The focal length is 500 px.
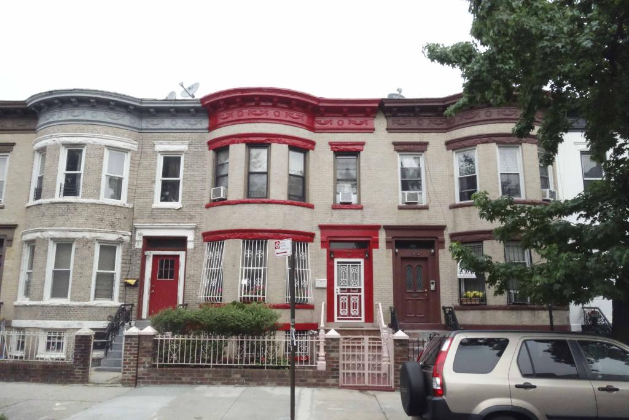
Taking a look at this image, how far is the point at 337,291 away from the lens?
15.7m

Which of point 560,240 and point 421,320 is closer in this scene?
point 560,240

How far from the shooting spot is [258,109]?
52.8 ft

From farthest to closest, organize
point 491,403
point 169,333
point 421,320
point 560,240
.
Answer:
point 421,320 > point 169,333 > point 560,240 > point 491,403

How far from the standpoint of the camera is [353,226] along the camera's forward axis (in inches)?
630

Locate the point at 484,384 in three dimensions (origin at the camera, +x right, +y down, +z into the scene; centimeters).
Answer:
(201, 206, 597)

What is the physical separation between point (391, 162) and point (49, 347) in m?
12.0

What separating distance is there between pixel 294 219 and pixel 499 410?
406 inches

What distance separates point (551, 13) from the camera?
7414 millimetres

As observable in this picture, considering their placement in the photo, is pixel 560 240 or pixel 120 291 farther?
pixel 120 291

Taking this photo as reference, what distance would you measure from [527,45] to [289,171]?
960 cm

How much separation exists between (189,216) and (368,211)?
18.8 feet

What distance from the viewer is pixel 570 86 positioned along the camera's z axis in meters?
8.02

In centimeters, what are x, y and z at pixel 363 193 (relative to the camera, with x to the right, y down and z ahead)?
(160, -54, 1631)

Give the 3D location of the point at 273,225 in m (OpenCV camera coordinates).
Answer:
(-1.23, 0.48, 15.25)

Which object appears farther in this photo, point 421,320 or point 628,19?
point 421,320

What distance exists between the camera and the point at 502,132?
15836 mm

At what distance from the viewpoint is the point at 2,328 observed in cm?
1527

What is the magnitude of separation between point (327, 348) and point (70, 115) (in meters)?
11.5

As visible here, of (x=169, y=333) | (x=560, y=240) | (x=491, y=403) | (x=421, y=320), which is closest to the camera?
(x=491, y=403)

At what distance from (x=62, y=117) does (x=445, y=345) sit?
48.2 ft

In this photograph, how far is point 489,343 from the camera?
6.27 metres

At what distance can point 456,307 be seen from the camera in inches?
601
